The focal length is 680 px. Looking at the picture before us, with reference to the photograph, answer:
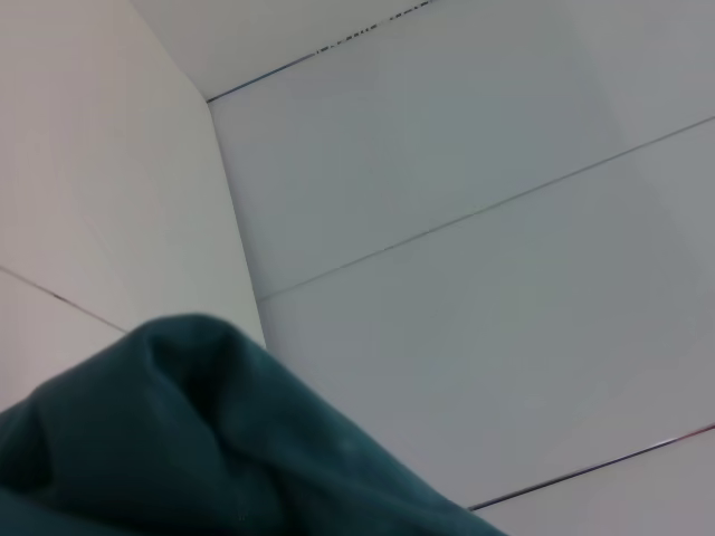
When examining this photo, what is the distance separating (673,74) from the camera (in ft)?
3.242

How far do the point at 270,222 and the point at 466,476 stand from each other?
49.5 cm

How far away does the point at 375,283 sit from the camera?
1.016 m

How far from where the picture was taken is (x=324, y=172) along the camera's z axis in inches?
43.54

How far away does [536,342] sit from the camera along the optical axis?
91.7 cm

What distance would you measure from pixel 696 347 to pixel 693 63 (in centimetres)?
41.8

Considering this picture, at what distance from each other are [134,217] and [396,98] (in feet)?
1.740

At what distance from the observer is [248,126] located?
1.181m

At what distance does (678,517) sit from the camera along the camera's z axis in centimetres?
80.3

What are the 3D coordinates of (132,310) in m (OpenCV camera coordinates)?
(-0.207, 0.036, 0.649)

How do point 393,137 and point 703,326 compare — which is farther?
point 393,137

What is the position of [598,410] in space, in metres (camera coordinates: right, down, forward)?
(0.313, 0.174, 0.867)

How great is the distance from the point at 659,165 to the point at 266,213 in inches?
23.23

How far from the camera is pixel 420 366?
3.130 ft

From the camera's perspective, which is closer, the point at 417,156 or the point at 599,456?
the point at 599,456

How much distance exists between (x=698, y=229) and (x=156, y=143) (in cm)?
72.1

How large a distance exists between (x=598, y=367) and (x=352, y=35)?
0.676 meters

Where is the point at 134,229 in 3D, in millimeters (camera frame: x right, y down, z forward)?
(-229, -46, 726)

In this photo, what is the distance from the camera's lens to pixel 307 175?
3.653ft

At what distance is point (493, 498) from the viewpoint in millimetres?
872
